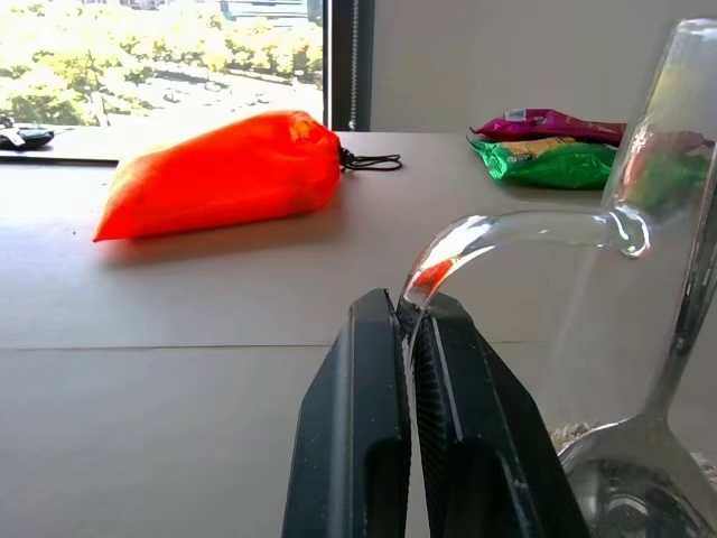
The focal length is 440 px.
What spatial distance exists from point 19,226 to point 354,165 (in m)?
0.274

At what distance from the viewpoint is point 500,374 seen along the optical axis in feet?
0.221

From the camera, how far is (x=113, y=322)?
0.690 ft

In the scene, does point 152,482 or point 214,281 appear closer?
point 152,482

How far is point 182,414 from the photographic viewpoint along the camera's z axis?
164 millimetres

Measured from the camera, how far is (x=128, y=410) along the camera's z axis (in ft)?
0.539

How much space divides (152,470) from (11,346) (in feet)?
0.340

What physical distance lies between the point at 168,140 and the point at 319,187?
11.0 centimetres

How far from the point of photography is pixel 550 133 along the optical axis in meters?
0.434

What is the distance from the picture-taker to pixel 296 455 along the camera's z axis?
0.200 feet

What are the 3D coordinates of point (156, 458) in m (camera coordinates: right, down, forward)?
(-0.068, 0.063, 0.147)

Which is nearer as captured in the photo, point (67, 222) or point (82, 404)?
point (82, 404)

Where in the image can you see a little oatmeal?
(574, 434)

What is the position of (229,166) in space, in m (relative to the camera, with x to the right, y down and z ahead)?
(-0.086, -0.070, 0.292)

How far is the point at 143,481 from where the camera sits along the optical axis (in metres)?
0.139

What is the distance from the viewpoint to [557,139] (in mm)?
415

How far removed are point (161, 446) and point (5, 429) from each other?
0.058 m

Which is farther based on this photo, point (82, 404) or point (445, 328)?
point (82, 404)
